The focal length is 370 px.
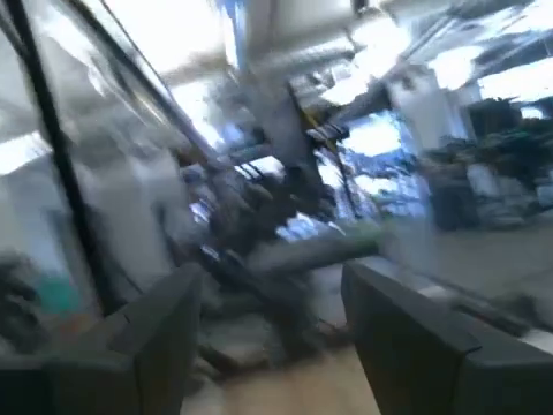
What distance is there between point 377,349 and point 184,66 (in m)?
3.079

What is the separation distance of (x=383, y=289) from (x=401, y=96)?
132.97 inches

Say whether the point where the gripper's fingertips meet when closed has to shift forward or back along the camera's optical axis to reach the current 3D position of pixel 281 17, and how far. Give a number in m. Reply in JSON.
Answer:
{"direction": "forward", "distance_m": 2.646}

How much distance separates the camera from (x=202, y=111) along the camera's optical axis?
2923mm

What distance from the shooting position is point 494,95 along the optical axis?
10.099 feet

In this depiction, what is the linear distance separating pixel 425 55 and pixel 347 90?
0.702 m

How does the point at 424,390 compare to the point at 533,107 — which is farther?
the point at 533,107

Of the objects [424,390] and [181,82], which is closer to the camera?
[424,390]

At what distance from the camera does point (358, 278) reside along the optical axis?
97 millimetres

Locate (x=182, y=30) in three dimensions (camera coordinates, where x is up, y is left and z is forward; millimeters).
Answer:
(1302, 693, 2689)

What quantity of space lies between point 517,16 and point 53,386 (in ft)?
12.876

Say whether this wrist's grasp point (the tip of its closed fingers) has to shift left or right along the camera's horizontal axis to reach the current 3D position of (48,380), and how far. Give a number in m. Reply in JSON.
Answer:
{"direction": "left", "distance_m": 0.022}

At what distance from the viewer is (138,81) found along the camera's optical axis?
231.2 cm

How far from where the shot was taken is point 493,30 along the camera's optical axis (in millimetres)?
3155

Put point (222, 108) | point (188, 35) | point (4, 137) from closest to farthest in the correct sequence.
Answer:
point (4, 137) < point (188, 35) < point (222, 108)

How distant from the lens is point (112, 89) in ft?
7.722

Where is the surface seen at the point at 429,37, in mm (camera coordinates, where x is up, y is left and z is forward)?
(1385, -1236, 3155)

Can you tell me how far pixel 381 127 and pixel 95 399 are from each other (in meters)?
3.272

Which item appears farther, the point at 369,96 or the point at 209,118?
the point at 369,96

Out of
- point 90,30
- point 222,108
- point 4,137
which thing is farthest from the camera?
point 222,108

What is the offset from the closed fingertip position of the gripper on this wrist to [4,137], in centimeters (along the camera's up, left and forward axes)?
(48.7, 182.3, 221.4)

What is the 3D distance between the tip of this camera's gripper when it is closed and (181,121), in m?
2.408

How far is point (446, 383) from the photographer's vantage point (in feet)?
0.212

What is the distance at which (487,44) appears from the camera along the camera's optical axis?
3.161 meters

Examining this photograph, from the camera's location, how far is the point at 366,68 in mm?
3147

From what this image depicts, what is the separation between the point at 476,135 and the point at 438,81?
53.6cm

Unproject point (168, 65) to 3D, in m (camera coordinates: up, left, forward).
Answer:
(1.079, 0.819, 2.764)
